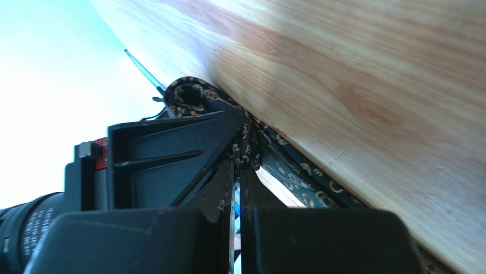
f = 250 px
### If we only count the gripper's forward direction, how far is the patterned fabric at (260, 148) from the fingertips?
1.0 cm forward.

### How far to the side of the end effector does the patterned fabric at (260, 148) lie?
Close to 1.3 cm right.

